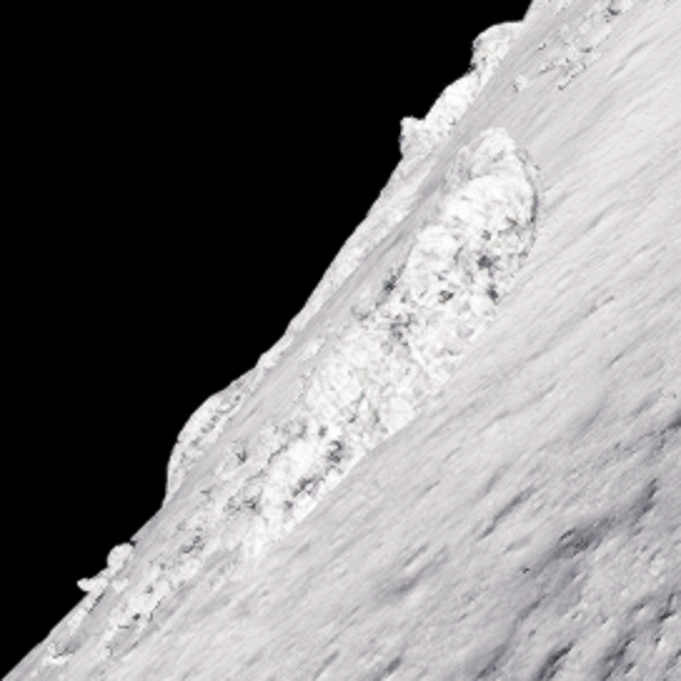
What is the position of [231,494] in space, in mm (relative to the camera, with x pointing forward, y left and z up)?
(23896, 2817, -4211)

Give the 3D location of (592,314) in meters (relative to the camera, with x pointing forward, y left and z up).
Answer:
(15.02, -4.94, 0.53)

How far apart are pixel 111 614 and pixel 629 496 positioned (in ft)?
63.6

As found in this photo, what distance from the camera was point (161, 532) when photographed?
29194mm

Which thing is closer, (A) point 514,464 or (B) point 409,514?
(A) point 514,464

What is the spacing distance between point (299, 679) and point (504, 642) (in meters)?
5.30

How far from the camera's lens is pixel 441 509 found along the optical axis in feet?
46.1

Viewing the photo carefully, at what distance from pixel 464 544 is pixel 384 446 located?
20.8ft

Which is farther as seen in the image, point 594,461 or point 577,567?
point 594,461

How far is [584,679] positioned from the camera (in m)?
7.73

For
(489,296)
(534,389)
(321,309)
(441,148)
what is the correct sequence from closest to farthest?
(534,389) < (489,296) < (321,309) < (441,148)

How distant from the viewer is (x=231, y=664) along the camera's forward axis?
657 inches

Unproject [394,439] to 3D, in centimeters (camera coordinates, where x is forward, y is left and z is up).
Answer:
(1847, -134, -218)

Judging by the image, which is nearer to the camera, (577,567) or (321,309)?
(577,567)

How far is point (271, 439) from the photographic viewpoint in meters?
24.3

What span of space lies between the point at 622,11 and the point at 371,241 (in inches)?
544

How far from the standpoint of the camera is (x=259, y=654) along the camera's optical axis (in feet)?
52.3

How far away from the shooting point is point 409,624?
12.0m

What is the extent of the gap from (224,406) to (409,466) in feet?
78.0

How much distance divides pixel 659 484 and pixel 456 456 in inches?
245

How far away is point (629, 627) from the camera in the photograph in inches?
303

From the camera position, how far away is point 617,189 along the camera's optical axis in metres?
18.9

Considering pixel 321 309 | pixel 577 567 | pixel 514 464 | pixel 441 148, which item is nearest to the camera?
pixel 577 567
